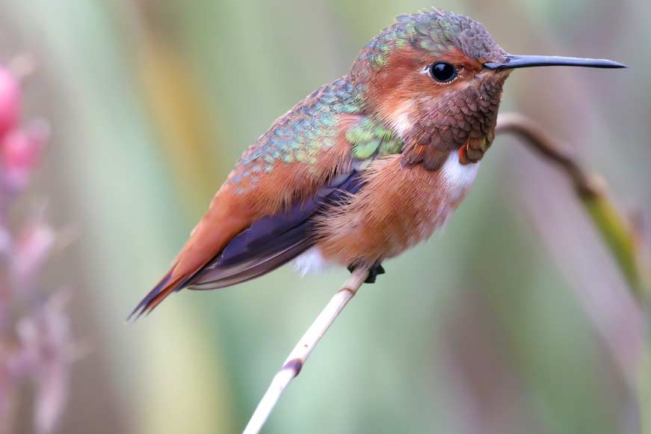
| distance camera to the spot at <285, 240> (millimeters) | 180 |
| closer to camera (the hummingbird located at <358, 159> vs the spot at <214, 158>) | hummingbird located at <358, 159> |
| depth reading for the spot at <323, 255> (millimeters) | 188 |
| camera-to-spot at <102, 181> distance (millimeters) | 214 |
